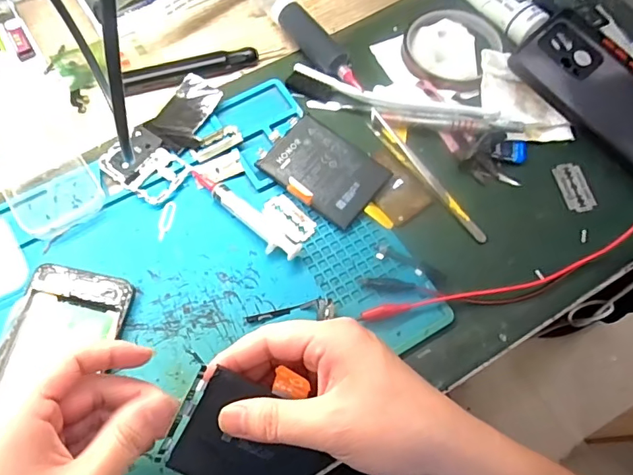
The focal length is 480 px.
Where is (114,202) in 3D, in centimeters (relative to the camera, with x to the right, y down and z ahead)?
(-15.6, -2.7, 36.1)

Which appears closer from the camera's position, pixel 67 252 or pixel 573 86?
pixel 67 252

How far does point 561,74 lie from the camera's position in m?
0.431

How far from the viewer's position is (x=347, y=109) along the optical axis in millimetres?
419

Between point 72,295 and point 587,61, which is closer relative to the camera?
point 72,295

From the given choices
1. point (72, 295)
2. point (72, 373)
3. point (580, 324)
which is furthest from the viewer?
point (580, 324)

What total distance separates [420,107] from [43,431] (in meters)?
0.359

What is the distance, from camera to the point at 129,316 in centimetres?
32.5

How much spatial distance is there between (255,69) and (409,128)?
0.144 m

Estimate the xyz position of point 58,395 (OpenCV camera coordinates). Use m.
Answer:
(-0.127, 0.077, 0.220)

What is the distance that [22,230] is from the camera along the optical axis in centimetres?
33.8

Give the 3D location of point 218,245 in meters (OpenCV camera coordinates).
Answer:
(-0.074, 0.007, 0.355)

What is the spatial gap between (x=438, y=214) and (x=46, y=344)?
0.298 metres

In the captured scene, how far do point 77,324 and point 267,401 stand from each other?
0.157m

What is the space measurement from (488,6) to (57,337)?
1.474 feet

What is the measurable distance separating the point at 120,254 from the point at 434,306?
230mm

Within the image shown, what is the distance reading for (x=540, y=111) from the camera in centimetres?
41.8

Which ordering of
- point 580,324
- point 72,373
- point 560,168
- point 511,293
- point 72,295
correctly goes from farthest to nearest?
1. point 580,324
2. point 560,168
3. point 511,293
4. point 72,295
5. point 72,373

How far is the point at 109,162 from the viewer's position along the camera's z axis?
373mm

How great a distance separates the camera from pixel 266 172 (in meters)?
0.378

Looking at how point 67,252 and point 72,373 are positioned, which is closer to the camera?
point 72,373

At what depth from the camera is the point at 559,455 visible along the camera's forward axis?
108.7cm

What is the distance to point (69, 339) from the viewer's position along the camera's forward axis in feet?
1.014
